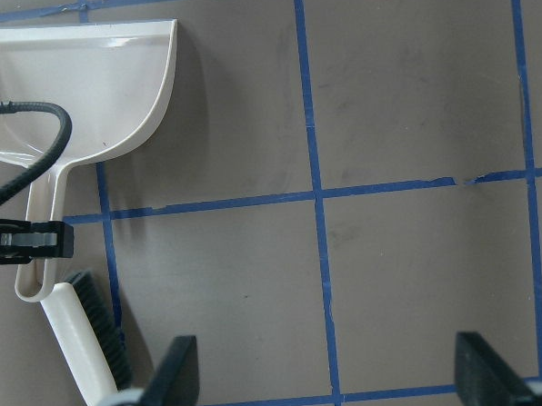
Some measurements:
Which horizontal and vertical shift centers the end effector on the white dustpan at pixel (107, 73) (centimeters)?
Slide 21.9 centimetres to the left and 16.0 centimetres up.
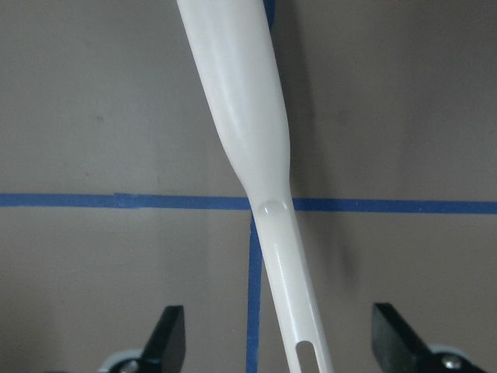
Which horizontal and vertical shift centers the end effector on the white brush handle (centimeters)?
Slide 2.3 centimetres to the left and 13.0 centimetres up.
